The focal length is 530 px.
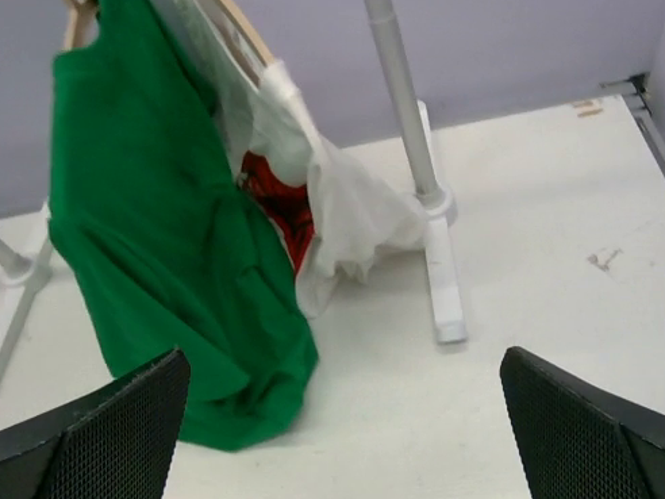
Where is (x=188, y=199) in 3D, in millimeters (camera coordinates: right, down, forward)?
(-150, -51, 566)

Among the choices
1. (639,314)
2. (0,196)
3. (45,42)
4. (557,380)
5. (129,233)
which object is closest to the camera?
(557,380)

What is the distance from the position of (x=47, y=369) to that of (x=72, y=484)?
2.125 feet

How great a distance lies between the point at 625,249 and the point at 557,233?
0.07 m

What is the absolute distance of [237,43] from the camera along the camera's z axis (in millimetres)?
451

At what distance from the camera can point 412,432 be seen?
1.593ft

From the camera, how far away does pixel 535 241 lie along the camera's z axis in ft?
1.91

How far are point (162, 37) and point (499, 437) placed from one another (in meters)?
0.53

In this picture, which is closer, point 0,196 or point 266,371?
point 266,371

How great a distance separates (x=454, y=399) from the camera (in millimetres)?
494

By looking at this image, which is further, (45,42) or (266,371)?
(45,42)

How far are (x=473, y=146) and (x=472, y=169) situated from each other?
0.04 meters

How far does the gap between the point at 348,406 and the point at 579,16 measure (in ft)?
1.76

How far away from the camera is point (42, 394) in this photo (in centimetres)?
62.8

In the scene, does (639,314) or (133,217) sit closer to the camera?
(133,217)

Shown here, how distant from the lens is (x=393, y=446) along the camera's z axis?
1.581 feet

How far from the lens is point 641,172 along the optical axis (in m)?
0.60

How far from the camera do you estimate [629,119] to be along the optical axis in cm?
65.8

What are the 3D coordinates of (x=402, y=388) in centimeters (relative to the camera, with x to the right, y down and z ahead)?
(6.9, 13.8, 51.5)

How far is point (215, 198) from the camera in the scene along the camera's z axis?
63.5cm

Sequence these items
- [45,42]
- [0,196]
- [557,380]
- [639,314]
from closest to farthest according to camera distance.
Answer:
[557,380], [639,314], [45,42], [0,196]

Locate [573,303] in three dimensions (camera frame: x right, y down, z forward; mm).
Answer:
(243, 55, 524)

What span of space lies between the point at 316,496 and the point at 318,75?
1.688 ft
